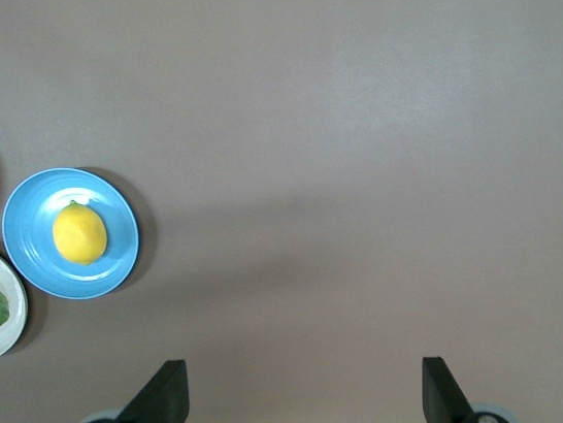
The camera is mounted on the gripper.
Input: the blue plate how wide
In centimeters, please. Leave out the unit.
Output: 19.7
Input: In the real world, how wide is the lemon @ (78, 229), in centimeters? Leave out the unit.
Output: 7.8
Input: Find the depth of the blue plate. In centimeters, please. Leave out the unit.
Output: 58.4
Input: The leaf — depth, in centimeters? Leave out the unit.
Output: 61.1
